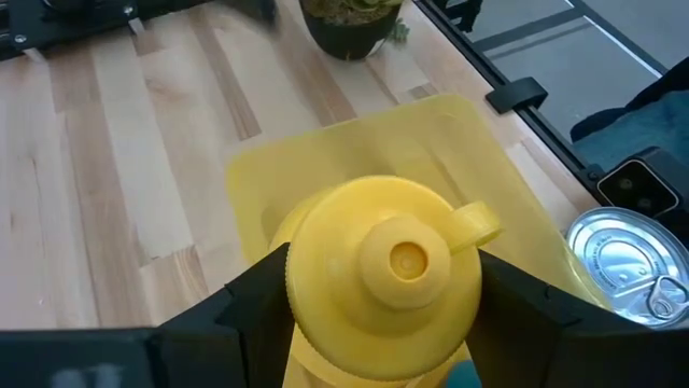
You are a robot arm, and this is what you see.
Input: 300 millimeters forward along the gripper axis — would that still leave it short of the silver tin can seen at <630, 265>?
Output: No.
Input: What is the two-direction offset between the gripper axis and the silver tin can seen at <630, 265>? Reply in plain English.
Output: The in-plane displacement from the gripper axis to the silver tin can seen at <630, 265> amounts to 18.5 centimeters to the right and 7.0 centimeters down.
